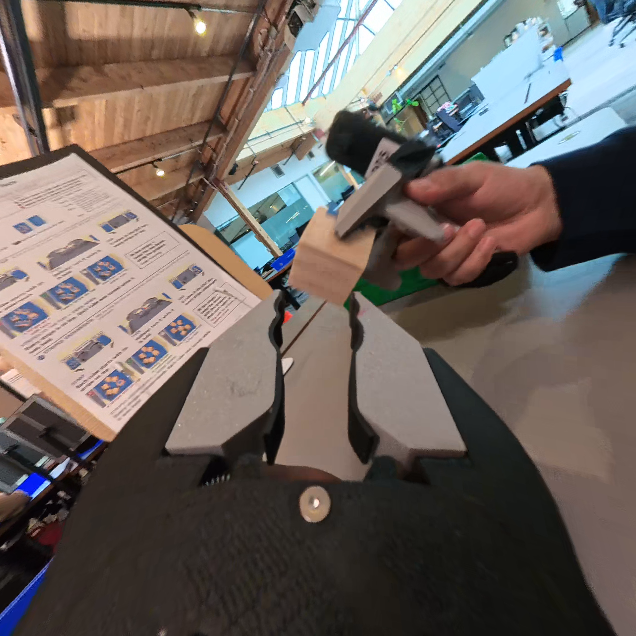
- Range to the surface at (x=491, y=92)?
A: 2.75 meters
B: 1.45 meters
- A
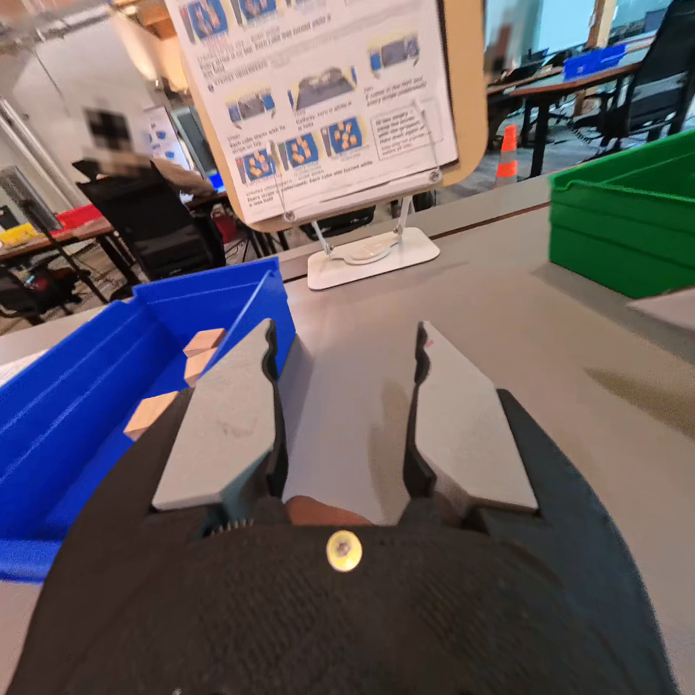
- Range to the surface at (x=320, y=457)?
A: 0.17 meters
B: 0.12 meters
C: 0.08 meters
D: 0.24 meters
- D
